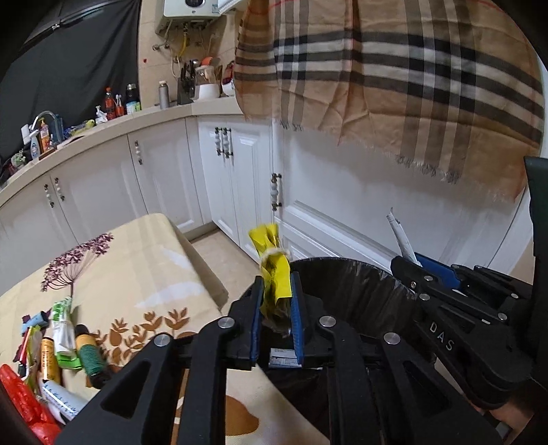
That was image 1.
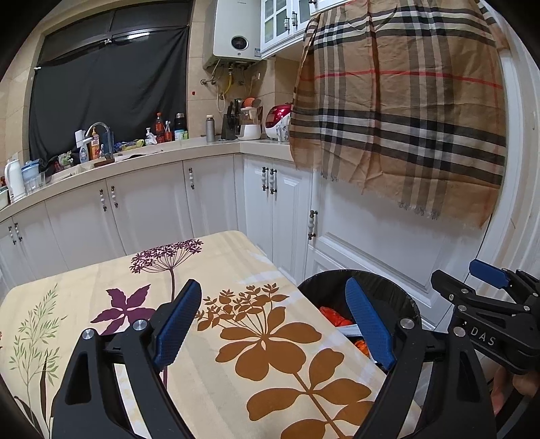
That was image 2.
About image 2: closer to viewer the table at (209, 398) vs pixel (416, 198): The table at (209, 398)
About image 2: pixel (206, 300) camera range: 29 cm
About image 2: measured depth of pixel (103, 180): 76 cm
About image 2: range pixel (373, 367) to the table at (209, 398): 19 cm
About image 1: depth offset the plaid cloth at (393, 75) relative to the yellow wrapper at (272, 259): 7 cm
